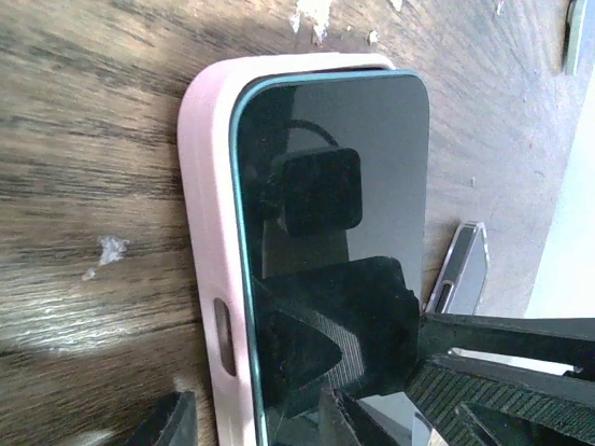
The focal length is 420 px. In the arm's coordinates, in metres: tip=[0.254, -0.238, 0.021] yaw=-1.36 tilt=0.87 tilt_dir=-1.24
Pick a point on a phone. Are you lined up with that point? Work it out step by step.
Phone: at (305, 148)
Spot straight below the gripper: (257, 416)
Offset right in the image ≈ 0.014 m
Offset up in the image ≈ 0.058 m
Image right, in the arm's axes = (cos(yaw), sin(yaw)) = (cos(-1.36), sin(-1.36)) = (0.209, -0.978)
Image up, in the arm's axes = (-sin(yaw), cos(yaw)) = (0.978, 0.209)
Move = offset right · image right + offset up · image up = 0.014 · (0.209, -0.978) + 0.058 · (0.978, 0.209) = (0.060, -0.002) m
Target = tip + move = (0.254, -0.238) + (0.060, -0.002) = (0.314, -0.240) m
Distance to move = √(0.060² + (-0.002)²) = 0.060 m
Lined up (within 0.02 m)? 0.060 ≥ 0.02, so no
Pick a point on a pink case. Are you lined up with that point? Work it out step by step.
Pink case: at (215, 88)
Spot straight below the gripper: (257, 416)
Offset right in the image ≈ -0.005 m
Offset up in the image ≈ 0.069 m
Image right, in the arm's axes = (cos(yaw), sin(yaw)) = (cos(-1.36), sin(-1.36)) = (0.209, -0.978)
Image up, in the arm's axes = (-sin(yaw), cos(yaw)) = (0.978, 0.209)
Move = offset right · image right + offset up · image up = -0.005 · (0.209, -0.978) + 0.069 · (0.978, 0.209) = (0.066, 0.019) m
Target = tip + move = (0.254, -0.238) + (0.066, 0.019) = (0.320, -0.219) m
Distance to move = √(0.066² + 0.019²) = 0.069 m
Lined up (within 0.02 m)? 0.069 ≥ 0.02, so no
